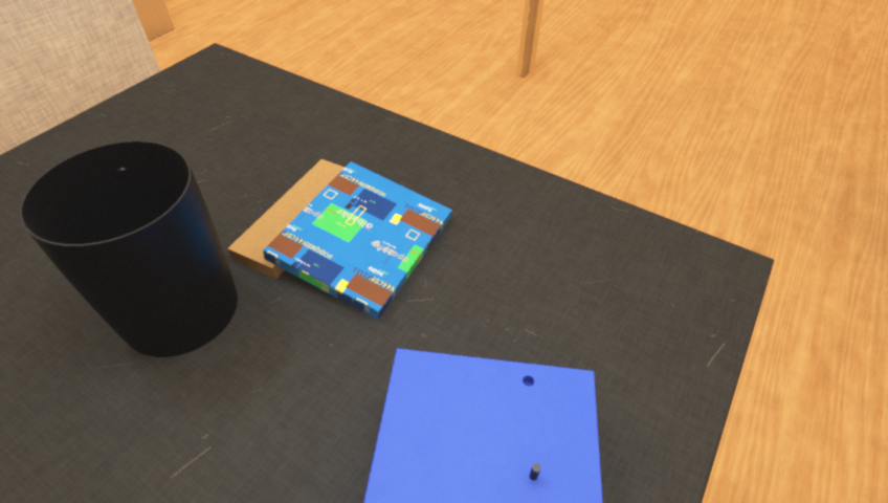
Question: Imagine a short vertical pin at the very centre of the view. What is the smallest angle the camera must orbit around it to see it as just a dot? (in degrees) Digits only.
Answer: 42

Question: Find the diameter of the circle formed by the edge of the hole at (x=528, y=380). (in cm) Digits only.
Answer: 0.7

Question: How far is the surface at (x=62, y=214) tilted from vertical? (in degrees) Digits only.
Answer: 1

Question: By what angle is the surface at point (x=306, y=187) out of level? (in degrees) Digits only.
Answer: 0

